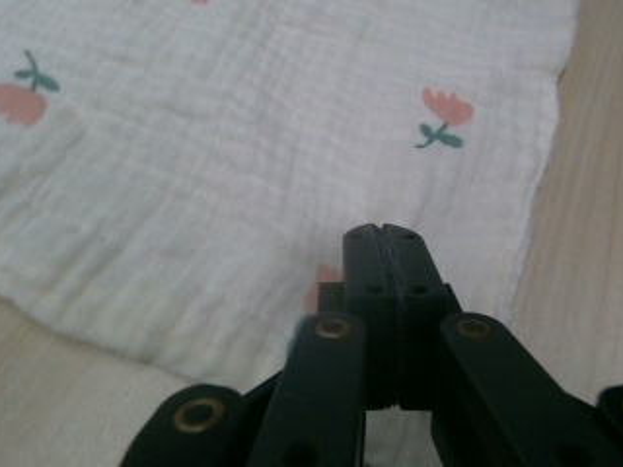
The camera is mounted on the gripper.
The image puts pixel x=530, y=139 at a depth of 14.2 cm.
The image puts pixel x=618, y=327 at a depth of 11.7 cm.
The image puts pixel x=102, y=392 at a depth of 11.0 cm.
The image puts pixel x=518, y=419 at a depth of 4.8 cm.
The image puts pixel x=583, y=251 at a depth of 12.6 cm.
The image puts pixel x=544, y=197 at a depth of 13.3 cm.
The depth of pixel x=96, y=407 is 10.9 cm.
